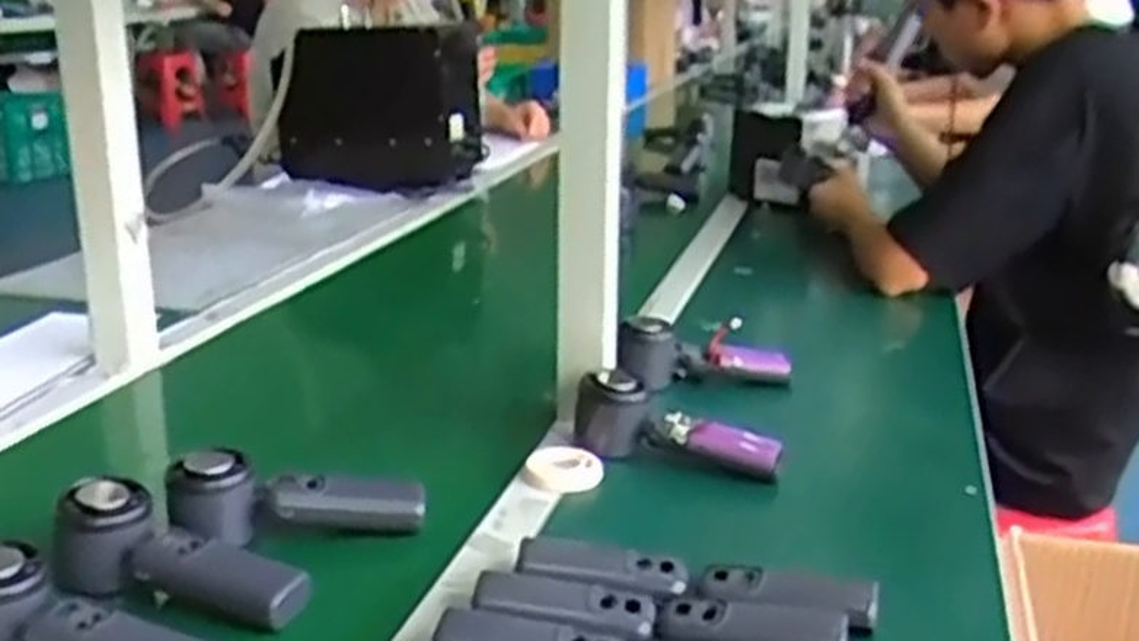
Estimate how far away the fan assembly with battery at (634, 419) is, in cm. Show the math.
Edge pixels: (575, 414), (782, 444)
Actual span: about 16.0 cm
Span in the image = sqrt((782 - 575)^2 + (444 - 414)^2) = 209 px
Focal length: about 1150 px
Depth = focal length * actual span / span in the image = 1150 * 16.0 / 209 = 88.0 cm
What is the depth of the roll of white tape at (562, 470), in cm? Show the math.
Edge pixels: (522, 470), (604, 470)
Actual span: about 6.1 cm
Span in the image = 604 - 522 = 82 px
Depth = focal length * actual span / span in the image = 1150 * 6.1 / 82 = 85.5 cm
